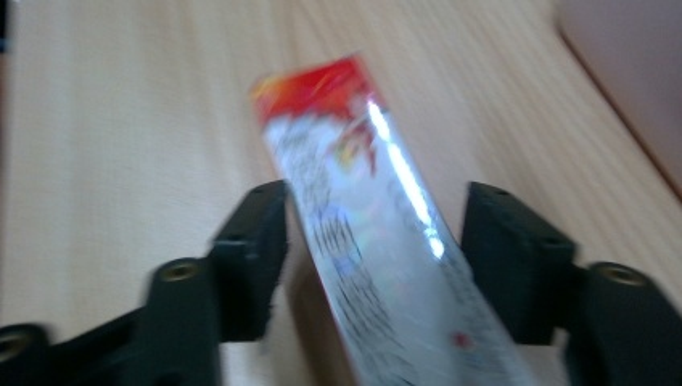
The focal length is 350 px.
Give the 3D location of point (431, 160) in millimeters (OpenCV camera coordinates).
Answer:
(36, -13, 135)

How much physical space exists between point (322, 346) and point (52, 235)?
9.9cm

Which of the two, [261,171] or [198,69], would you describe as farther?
[198,69]

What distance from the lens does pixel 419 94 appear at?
0.480 ft

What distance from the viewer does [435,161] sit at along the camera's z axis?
0.135m

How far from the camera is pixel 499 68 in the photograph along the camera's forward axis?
0.154 metres

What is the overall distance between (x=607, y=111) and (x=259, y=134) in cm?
14.5

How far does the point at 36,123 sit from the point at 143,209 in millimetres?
59

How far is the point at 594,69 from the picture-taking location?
0.151 meters

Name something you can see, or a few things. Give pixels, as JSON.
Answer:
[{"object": "packet", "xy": [354, 242]}]

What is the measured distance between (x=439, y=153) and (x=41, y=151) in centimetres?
15.1

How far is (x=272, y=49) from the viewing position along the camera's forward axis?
0.499ft

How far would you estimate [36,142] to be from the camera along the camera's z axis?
13.1 centimetres

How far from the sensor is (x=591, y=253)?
0.123 m

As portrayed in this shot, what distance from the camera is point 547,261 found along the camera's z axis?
0.068m

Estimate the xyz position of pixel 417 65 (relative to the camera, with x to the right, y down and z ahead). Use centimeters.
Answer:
(3.4, -5.6, 15.2)

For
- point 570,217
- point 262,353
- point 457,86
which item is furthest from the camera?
point 457,86

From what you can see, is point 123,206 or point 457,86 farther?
point 457,86
